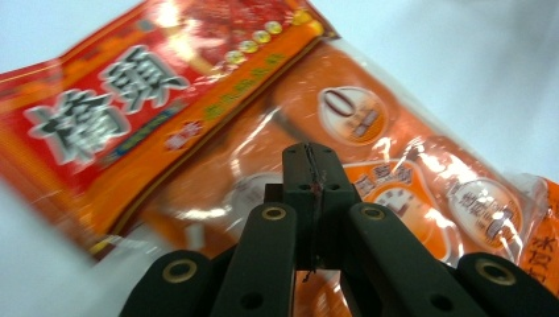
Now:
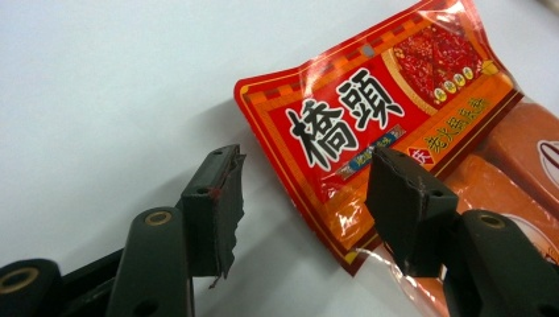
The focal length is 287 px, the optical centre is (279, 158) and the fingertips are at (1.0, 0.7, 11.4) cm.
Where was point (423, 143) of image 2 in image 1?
[202, 113]
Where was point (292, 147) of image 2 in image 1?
[37, 147]
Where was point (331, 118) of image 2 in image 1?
[97, 106]
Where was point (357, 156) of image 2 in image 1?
[126, 140]
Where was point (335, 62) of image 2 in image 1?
[104, 45]
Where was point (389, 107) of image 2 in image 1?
[169, 82]
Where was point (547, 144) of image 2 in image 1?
[333, 91]
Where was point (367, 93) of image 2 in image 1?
[142, 71]
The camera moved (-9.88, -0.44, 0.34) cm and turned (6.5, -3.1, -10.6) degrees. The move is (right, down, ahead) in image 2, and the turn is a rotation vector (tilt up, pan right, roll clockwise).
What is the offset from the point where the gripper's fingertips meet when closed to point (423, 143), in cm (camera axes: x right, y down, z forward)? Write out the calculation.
Same point in image 1: (202, 113)
Lens distortion: small
Without the rotation = (202, 113) rotated by (-6.5, 3.1, 10.6) degrees = (226, 134)
Parallax in x = 226 - 423 = -197 px
Pixels from centre = 226 - 279 = -53 px
Depth = (focal length · move right - pixels from centre · move ahead) / parallax = (287 · (-9.88) - (-53) · 0.34) / (-197) = (-2835.56 - (-18.02)) / (-197) = -2817.54 / (-197) = 14.3 cm
Right of the camera = (x - centre x) · depth / focal length = (423 - 279) · 14.3 / 287 = 7.2 cm
Down from the camera = (y - centre y) · depth / focal length = (143 - 158) · 14.3 / 287 = -0.7 cm
Offset = (right, down, depth) - fingertips = (7.2, -0.7, 14.3) - (1.0, 0.7, 11.4) = (6.2, -1.4, 2.9) cm
Between the fingers? no
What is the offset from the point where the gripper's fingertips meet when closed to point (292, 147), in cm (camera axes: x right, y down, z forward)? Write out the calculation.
Same point in image 1: (37, 147)
Lens distortion: small
Without the rotation = (37, 147) rotated by (-6.5, 3.1, 10.6) degrees = (67, 138)
Parallax in x = 67 - 292 = -225 px
Pixels from centre = 67 - 279 = -212 px
Depth = (focal length · move right - pixels from centre · move ahead) / parallax = (287 · (-9.88) - (-212) · 0.34) / (-225) = (-2835.56 - (-72.08)) / (-225) = -2763.48 / (-225) = 12.3 cm
Right of the camera = (x - centre x) · depth / focal length = (292 - 279) · 12.3 / 287 = 0.6 cm
Down from the camera = (y - centre y) · depth / focal length = (147 - 158) · 12.3 / 287 = -0.5 cm
Offset = (right, down, depth) - fingertips = (0.6, -0.5, 12.3) - (1.0, 0.7, 11.4) = (-0.4, -1.2, 0.9) cm
Between the fingers? maybe
